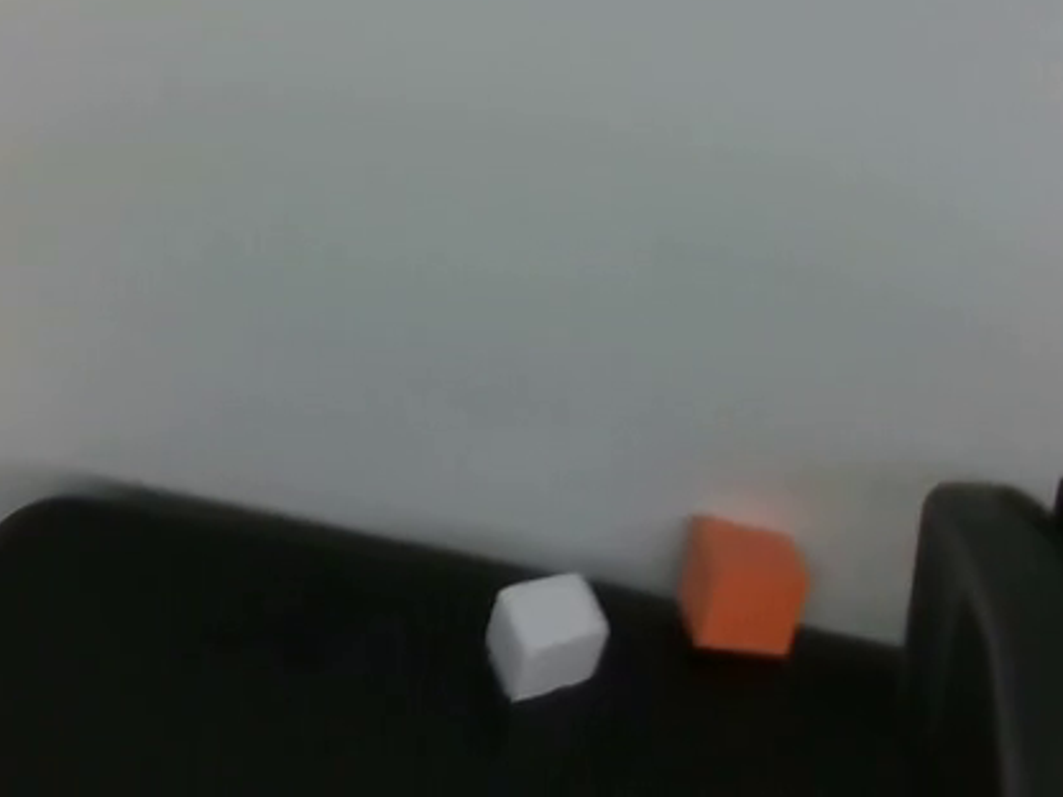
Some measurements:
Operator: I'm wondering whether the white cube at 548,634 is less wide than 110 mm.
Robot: Yep
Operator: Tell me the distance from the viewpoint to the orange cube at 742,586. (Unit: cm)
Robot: 60.0
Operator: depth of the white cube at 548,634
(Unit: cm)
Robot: 57.2
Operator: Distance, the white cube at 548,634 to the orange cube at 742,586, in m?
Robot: 0.083
